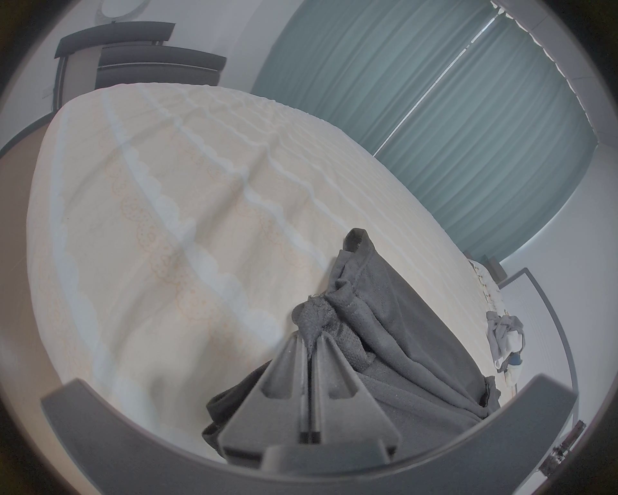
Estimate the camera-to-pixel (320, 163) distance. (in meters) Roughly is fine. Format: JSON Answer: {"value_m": 0.30}
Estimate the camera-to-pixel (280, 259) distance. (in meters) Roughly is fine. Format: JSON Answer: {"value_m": 0.13}
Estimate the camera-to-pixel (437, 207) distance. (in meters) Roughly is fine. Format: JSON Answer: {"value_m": 1.32}
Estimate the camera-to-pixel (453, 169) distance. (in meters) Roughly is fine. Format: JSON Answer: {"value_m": 1.11}
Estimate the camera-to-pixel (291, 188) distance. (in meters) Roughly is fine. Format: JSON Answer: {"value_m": 0.19}
